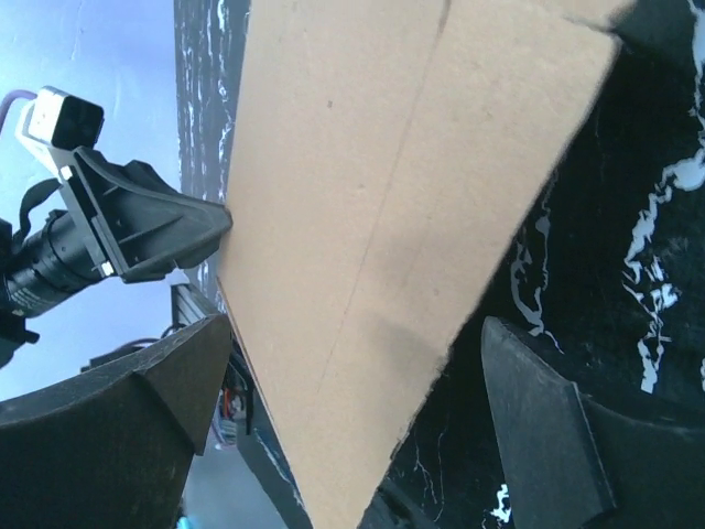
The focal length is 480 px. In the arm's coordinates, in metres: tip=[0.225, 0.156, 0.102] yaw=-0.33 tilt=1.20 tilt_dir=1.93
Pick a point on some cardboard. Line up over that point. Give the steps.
Cardboard: pixel (413, 109)
Going straight down, the gripper lands at: (422, 317)
Offset right in the picture ≈ -0.002 m
Offset up in the picture ≈ 0.070 m
Picture right, in the arm's axes = (cos(yaw), sin(yaw)) = (cos(-0.33), sin(-0.33)) = (0.946, -0.324)
Picture up, in the arm's axes = (-sin(yaw), cos(yaw)) = (0.324, 0.946)
Move = offset right × picture right + offset up × picture up = -0.002 × (0.946, -0.324) + 0.070 × (0.324, 0.946) = (0.021, 0.067) m
Goal = tip + move = (0.225, 0.156) + (0.021, 0.067) = (0.246, 0.223) m
Length of the move = √(0.021² + 0.067²) = 0.070 m
Already lined up (within 0.02 m)? 0.070 ≥ 0.02, so no
